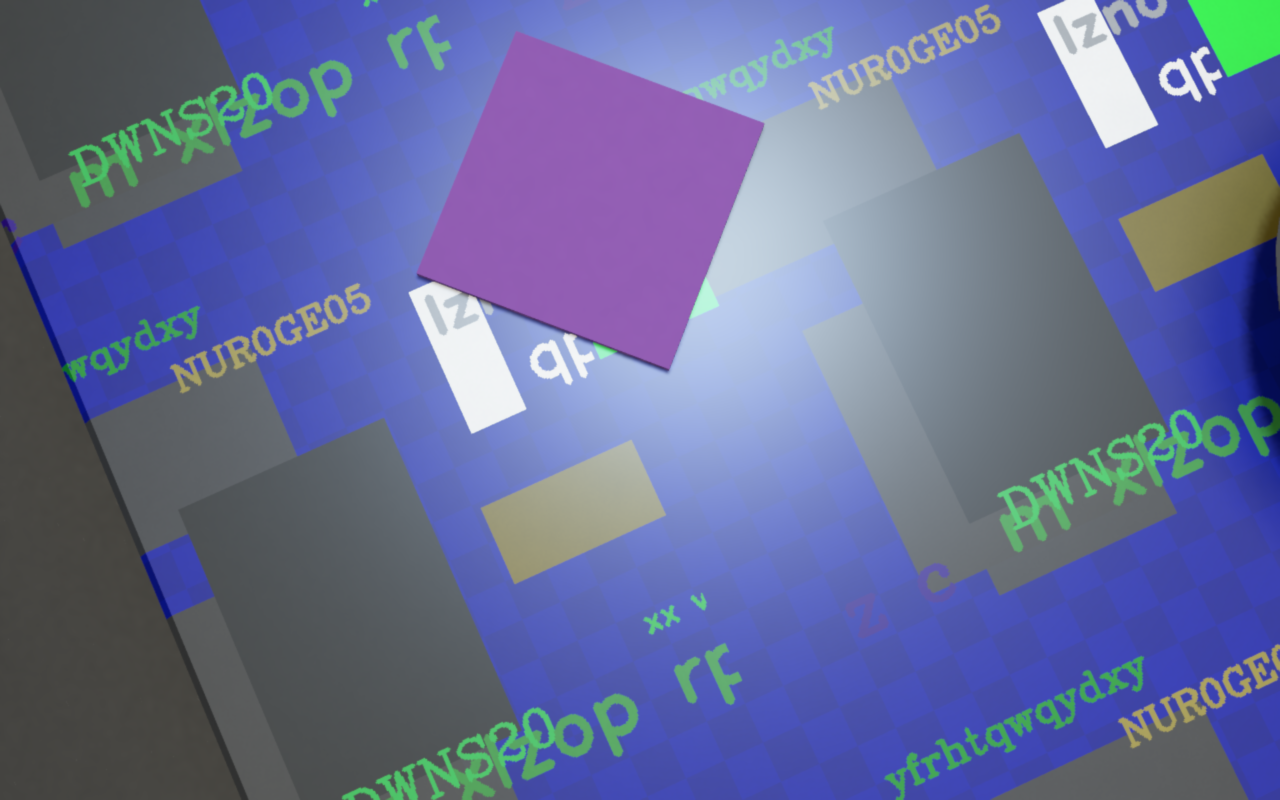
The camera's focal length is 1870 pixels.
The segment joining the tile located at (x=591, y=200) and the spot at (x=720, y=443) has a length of 6.6 centimetres.
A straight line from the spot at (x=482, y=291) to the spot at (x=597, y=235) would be 3.0 centimetres long.
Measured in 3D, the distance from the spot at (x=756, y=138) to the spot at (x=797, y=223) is 2.3 centimetres.
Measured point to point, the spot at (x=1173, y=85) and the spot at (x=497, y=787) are 23.3 centimetres apart.
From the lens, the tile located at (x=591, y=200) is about 44.7 centimetres away.
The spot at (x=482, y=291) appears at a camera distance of 44.3 centimetres.
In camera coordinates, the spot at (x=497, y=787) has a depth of 42.9 centimetres.
